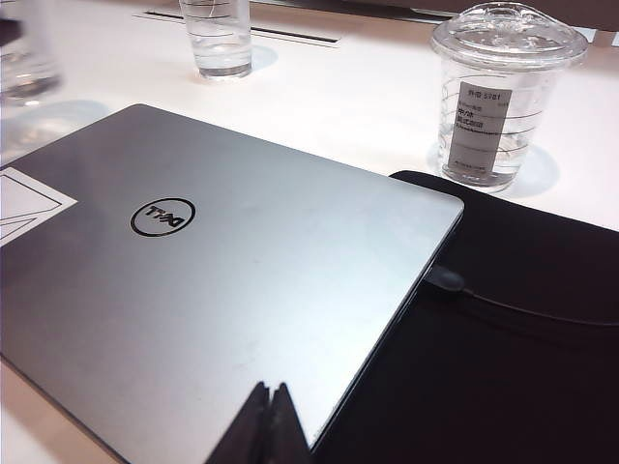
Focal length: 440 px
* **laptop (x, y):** (x=222, y=279)
